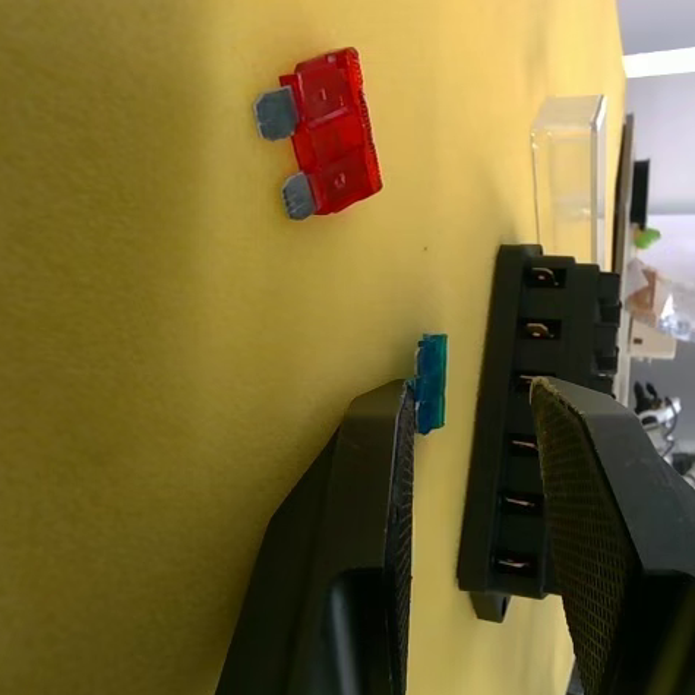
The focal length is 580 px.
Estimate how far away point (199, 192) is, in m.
0.062
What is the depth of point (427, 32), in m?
0.107
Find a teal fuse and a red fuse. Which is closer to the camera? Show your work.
Teal fuse: pixel (432, 384), depth ≈ 11.0 cm
Red fuse: pixel (328, 133), depth ≈ 7.6 cm
Compare the depths: 7.6 < 11.0
Answer: red fuse
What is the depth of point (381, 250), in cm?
9.8
